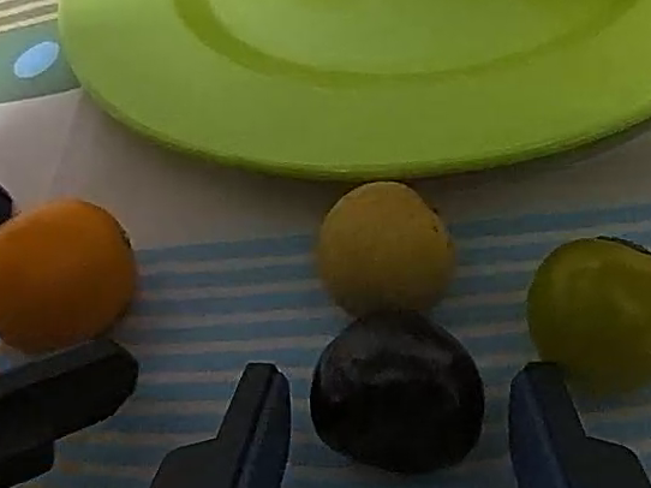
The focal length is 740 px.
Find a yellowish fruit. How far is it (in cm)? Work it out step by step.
Location: (386, 249)
Opposite edges: (314, 251), (453, 245)
Apparent span = √((453 − 314)² + (251 − 245)²) = 139 px
Physical span ≈ 2.5 cm
Distance from the camera = focal length × physical span / apparent span = 740 × 2.5 / 139 = 13.3 cm
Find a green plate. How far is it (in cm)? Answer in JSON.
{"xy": [389, 81], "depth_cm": 17.2}
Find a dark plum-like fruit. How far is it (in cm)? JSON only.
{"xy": [398, 390], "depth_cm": 11.0}
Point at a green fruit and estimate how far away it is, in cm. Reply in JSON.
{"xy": [611, 315], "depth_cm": 11.2}
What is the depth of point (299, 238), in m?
0.158
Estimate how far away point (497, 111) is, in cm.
15.2
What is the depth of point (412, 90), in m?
0.163
